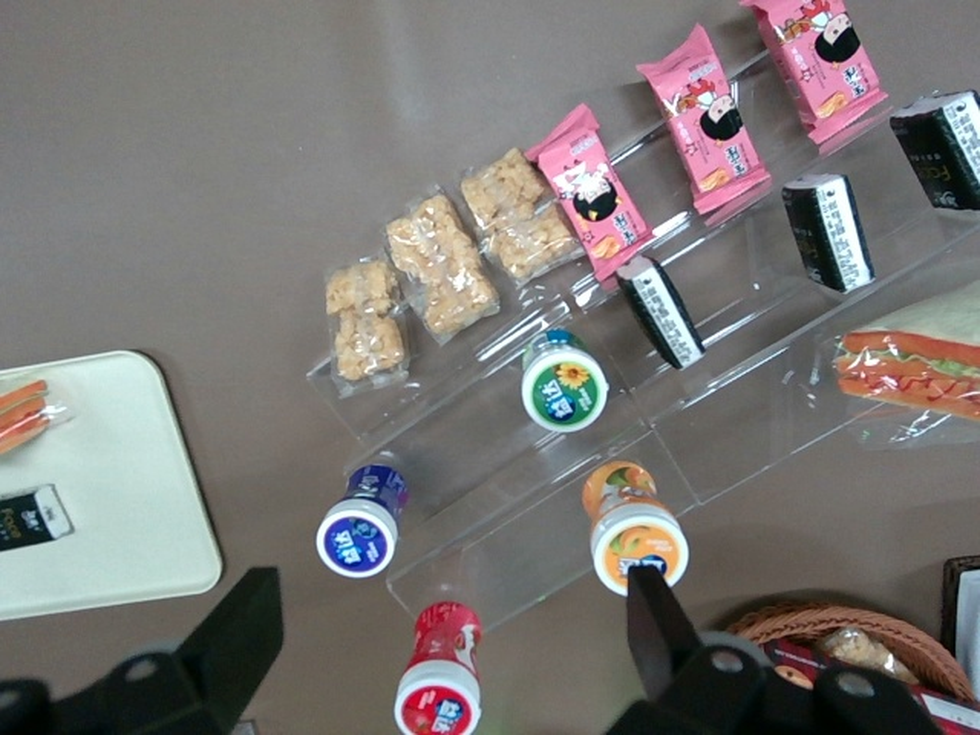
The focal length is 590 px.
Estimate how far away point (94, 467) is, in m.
0.60
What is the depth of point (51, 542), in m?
0.62
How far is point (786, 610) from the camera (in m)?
0.59
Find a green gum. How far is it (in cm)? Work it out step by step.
Position in the image: (562, 385)
Edge pixels: (526, 411), (591, 357)
Size in pixels = sqrt((591 - 526)**2 + (411 - 357)**2) = 85 px
True size ~ 5.5 cm
Distance from the camera = focal length * true size / size in pixels = 590 * 5.5 / 85 = 38.2 cm
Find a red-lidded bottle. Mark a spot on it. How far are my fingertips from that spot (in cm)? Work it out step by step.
Where the fingertips would meet: at (459, 571), depth ~ 15.5 cm
Red-lidded bottle: at (437, 689), depth ~ 37.3 cm
Ahead = object depth - fingertip depth = 37.3 - 15.5 = 21.8 cm
Right of the fingertips ~ -2.8 cm
Down from the fingertips ~ 15.2 cm
Straight-line distance = sqrt(ahead**2 + right**2 + down**2) = sqrt(21.8**2 + (-2.8)**2 + 15.2**2) = 26.7 cm
